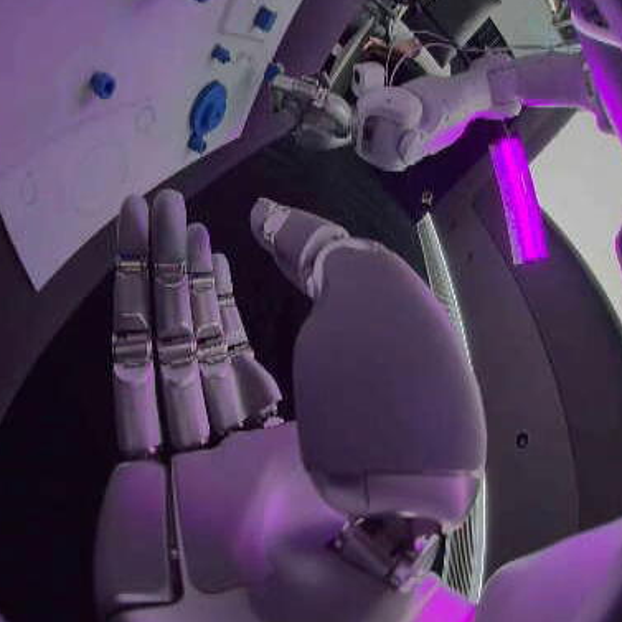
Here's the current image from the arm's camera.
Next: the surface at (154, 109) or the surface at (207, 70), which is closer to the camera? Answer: The surface at (154, 109)
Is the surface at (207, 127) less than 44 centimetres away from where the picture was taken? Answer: Yes
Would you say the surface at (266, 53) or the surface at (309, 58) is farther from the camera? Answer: The surface at (309, 58)
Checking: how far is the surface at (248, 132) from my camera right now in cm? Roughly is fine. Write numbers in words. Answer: Forty-three centimetres
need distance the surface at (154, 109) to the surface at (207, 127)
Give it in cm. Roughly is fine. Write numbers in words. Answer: Nine centimetres
